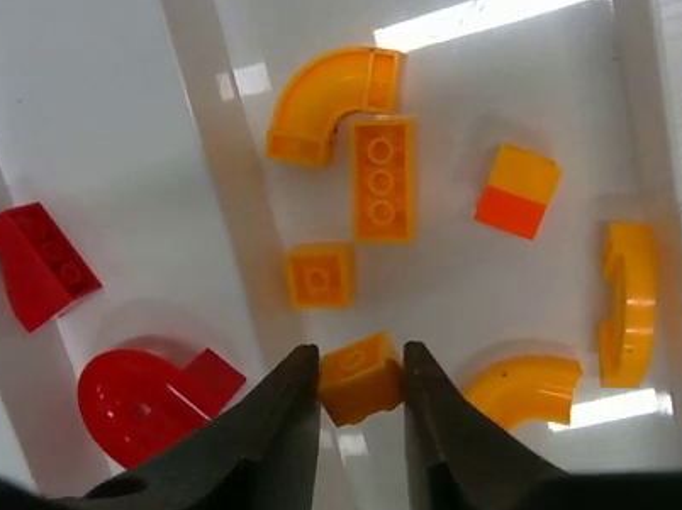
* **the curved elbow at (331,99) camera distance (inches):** 6.9
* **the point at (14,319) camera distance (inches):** 8.0
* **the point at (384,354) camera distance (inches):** 5.6
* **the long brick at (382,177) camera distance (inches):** 6.8
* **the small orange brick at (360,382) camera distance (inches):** 5.5
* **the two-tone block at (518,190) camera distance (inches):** 6.4
